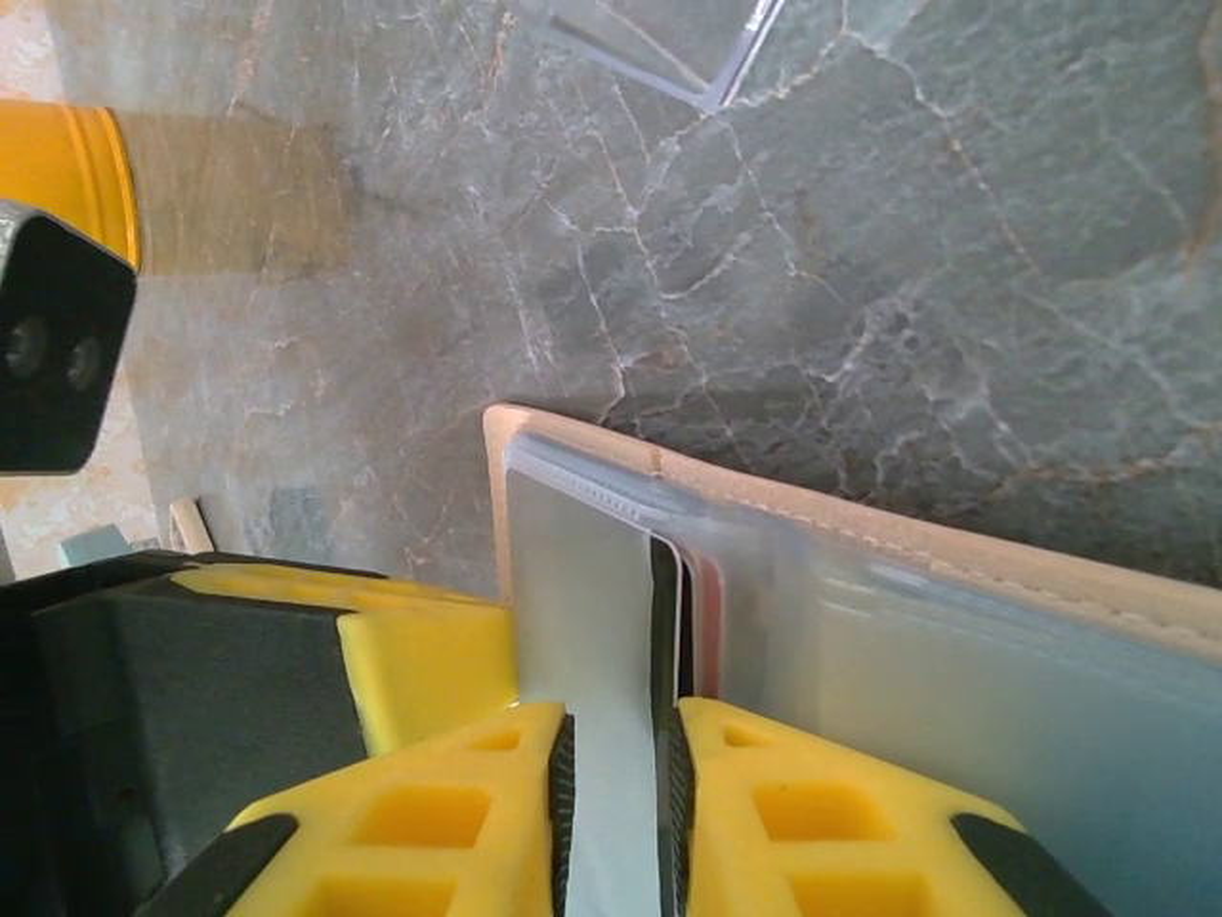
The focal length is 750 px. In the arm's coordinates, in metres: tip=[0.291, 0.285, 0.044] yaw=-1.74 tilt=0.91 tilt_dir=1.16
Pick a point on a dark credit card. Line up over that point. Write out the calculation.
Dark credit card: pixel (663, 633)
Going straight down, the gripper lands at: (738, 674)
Offset right in the picture ~ -0.013 m
Offset up in the picture ~ 0.002 m
Picture right, in the arm's axes = (cos(yaw), sin(yaw)) = (cos(-1.74), sin(-1.74)) = (-0.168, -0.986)
Picture up, in the arm's axes = (-sin(yaw), cos(yaw)) = (0.986, -0.168)
Move = offset right * picture right + offset up * picture up = -0.013 * (-0.168, -0.986) + 0.002 * (0.986, -0.168) = (0.004, 0.012) m
Target = tip + move = (0.291, 0.285) + (0.004, 0.012) = (0.295, 0.297) m
Length of the move = sqrt(0.004**2 + 0.012**2) = 0.013 m
Lined up already (within 0.02 m)? 0.013 < 0.02, so yes
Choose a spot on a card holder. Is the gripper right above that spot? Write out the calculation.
Card holder: pixel (917, 545)
Going straight down, the gripper lands at: (738, 674)
Offset right in the picture ~ 0.022 m
Offset up in the picture ~ 0.025 m
Picture right, in the arm's axes = (cos(yaw), sin(yaw)) = (cos(-1.74), sin(-1.74)) = (-0.168, -0.986)
Picture up, in the arm's axes = (-sin(yaw), cos(yaw)) = (0.986, -0.168)
Move = offset right * picture right + offset up * picture up = 0.022 * (-0.168, -0.986) + 0.025 * (0.986, -0.168) = (0.021, -0.026) m
Target = tip + move = (0.291, 0.285) + (0.021, -0.026) = (0.312, 0.259) m
Length of the move = sqrt(0.021**2 + (-0.026)**2) = 0.033 m
Lined up (within 0.02 m)? 0.033 >= 0.02, so no
